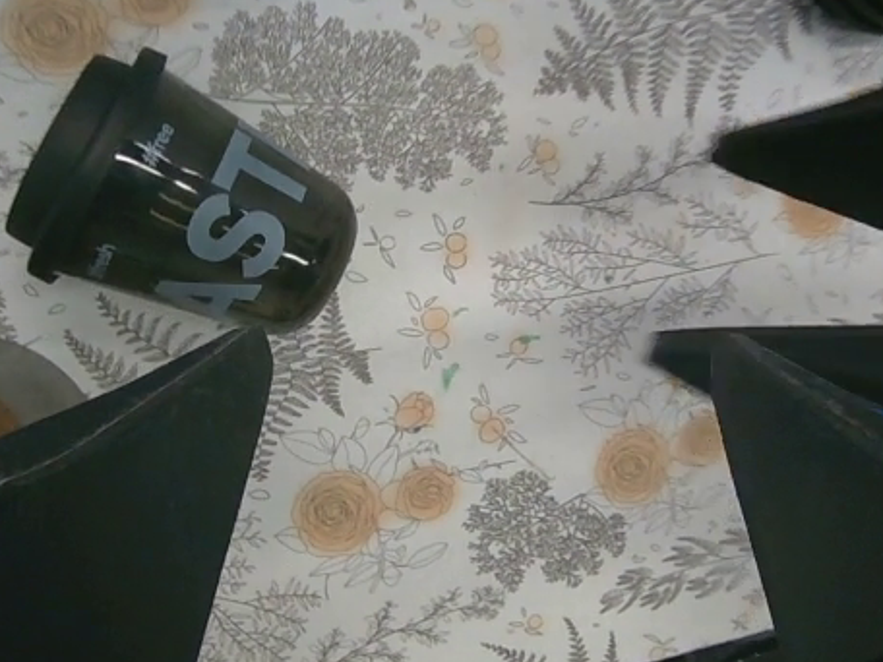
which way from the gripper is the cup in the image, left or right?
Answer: left
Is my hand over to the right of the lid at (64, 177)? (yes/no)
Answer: yes
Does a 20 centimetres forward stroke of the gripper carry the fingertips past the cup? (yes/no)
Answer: yes
